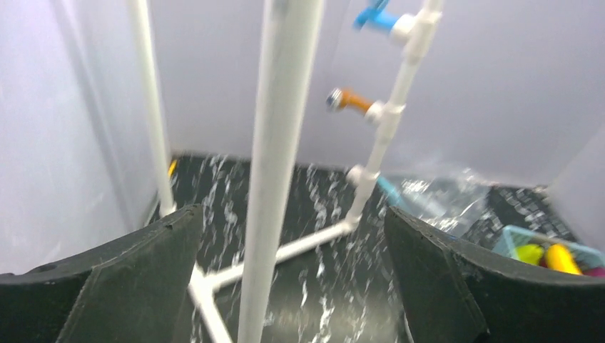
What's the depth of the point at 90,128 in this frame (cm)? Somewhere near 49.5 centimeters.
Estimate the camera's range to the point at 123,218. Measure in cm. Its depth is about 63.0 centimeters.
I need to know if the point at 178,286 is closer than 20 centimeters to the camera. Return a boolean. true
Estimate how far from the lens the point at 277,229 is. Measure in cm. Estimated at 21.5 centimeters.
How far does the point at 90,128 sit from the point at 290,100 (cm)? 47.8 centimeters
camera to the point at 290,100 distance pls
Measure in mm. That's 153 millimeters.
